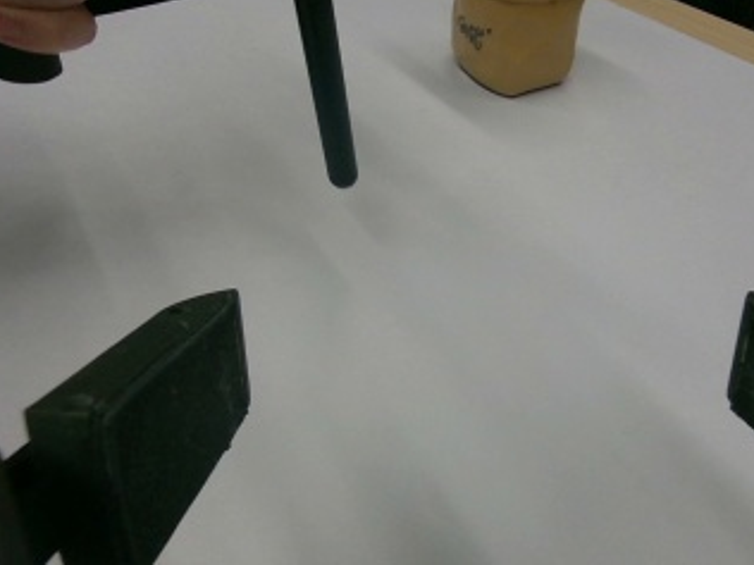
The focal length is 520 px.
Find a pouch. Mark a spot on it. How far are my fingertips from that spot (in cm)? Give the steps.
Where the fingertips would meet: at (484, 308), depth: about 11.2 cm
Pouch: at (516, 39), depth: about 29.8 cm
Forward = object depth - fingertip depth = 29.8 - 11.2 = 18.6 cm
Right of the fingertips: about 3.4 cm
Down from the fingertips: about -14.5 cm
Distance = sqrt(forward^2 + right^2 + down^2) = sqrt(18.6^2 + 3.4^2 + (-14.5)^2) = 23.8 cm
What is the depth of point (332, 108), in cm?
18.2
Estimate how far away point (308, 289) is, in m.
0.218
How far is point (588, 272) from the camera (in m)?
0.225
